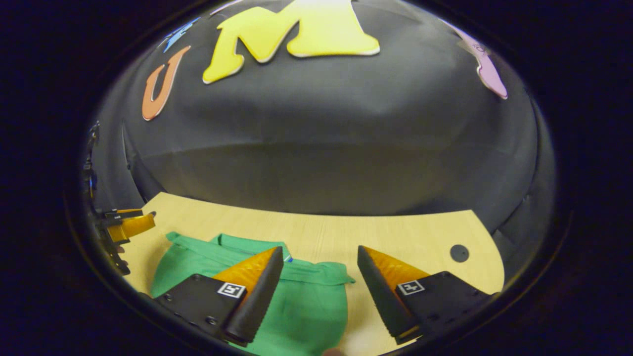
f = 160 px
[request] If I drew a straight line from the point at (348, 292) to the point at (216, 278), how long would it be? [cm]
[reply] 18.9
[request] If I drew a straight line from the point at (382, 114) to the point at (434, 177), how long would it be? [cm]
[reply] 18.4
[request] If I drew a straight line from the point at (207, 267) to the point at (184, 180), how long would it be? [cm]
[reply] 30.6
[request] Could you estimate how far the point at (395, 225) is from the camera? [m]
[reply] 0.295
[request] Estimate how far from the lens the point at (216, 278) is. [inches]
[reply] 2.7
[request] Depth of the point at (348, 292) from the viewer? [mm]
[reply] 174
